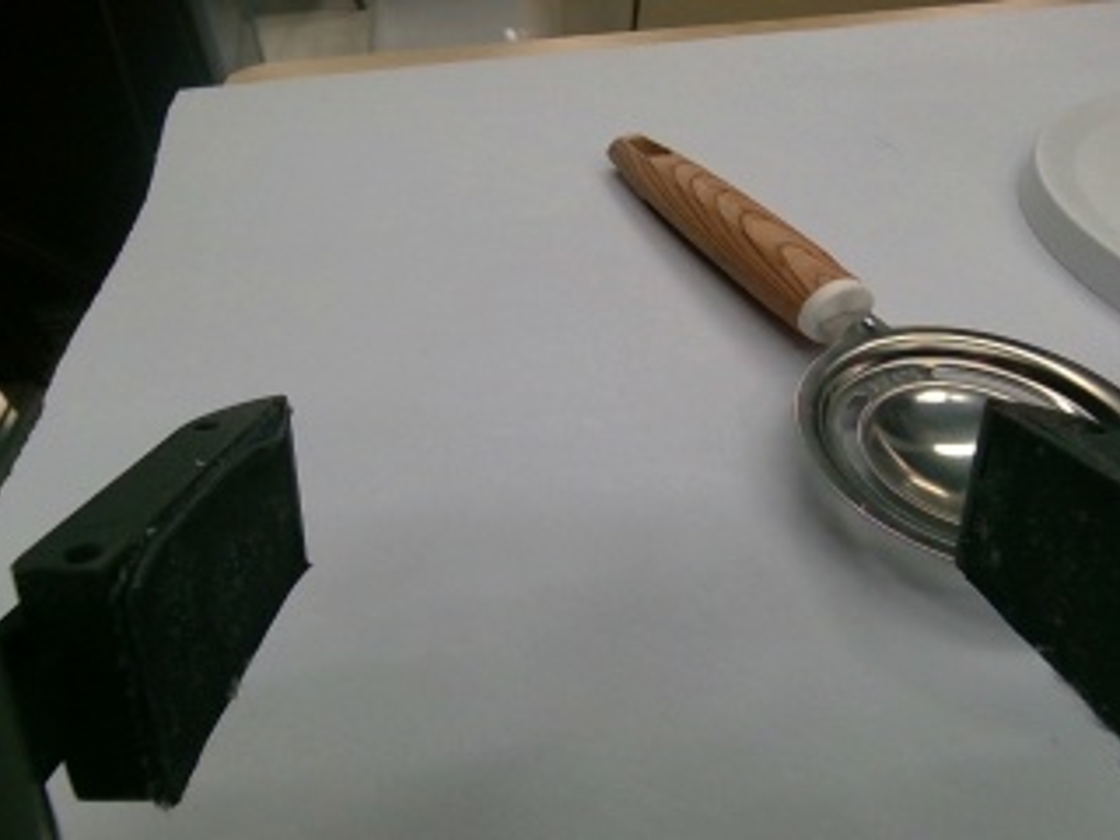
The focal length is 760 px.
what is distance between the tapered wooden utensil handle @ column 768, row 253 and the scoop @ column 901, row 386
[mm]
~53 mm

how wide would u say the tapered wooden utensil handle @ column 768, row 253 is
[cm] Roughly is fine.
~2 cm

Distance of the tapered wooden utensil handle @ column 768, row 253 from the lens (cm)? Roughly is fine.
~20 cm

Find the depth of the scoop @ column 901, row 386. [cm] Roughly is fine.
~17 cm

